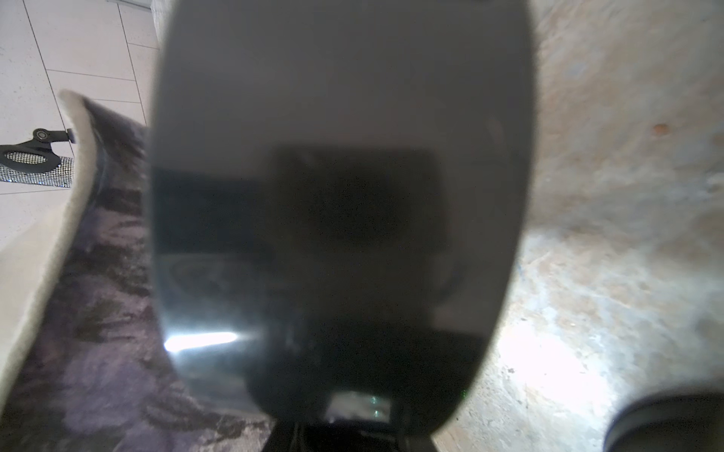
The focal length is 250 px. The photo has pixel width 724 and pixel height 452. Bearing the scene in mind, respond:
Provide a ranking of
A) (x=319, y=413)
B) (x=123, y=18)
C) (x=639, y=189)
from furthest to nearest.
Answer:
(x=123, y=18) > (x=639, y=189) > (x=319, y=413)

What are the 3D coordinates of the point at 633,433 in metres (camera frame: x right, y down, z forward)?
(0.112, 0.072, 0.100)

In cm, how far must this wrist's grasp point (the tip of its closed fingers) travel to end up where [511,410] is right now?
10.4

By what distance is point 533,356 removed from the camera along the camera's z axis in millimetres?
125

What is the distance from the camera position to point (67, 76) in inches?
18.40

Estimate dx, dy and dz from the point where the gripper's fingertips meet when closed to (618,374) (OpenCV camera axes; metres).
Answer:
(0.108, 0.001, 0.007)

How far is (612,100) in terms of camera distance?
8.7 centimetres

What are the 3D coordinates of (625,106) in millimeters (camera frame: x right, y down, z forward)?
(93, -41, 86)

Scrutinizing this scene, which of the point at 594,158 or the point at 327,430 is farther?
the point at 594,158

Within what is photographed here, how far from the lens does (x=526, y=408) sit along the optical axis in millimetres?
133

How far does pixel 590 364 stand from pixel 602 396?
0.043ft

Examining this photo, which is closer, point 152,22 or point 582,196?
point 582,196

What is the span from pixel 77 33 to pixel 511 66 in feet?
2.344

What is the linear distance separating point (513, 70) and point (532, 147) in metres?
0.030

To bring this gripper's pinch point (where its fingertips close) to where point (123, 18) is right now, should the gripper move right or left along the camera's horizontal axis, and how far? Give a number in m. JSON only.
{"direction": "left", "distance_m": 0.433}

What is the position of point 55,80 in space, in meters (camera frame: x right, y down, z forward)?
(-0.537, -0.268, 0.460)

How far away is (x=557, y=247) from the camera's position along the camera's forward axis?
4.26 inches

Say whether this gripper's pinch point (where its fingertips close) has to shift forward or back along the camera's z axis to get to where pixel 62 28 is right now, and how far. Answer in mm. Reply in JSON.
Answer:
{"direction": "forward", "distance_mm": 347}

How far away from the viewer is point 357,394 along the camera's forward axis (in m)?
0.063

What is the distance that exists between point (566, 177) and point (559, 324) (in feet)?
0.200

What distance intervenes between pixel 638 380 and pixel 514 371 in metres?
0.046

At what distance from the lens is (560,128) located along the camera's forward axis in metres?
0.099

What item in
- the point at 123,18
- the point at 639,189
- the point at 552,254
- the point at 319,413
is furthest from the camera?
the point at 123,18

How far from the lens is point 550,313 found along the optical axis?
115 mm

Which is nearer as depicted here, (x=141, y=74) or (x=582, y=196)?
(x=582, y=196)

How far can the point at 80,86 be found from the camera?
0.483 m

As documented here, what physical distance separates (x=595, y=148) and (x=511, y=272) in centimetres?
5.5
